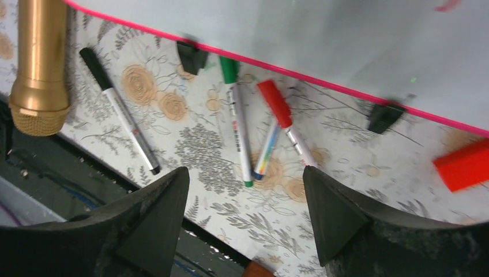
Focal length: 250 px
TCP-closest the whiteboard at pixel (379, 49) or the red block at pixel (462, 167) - The whiteboard.
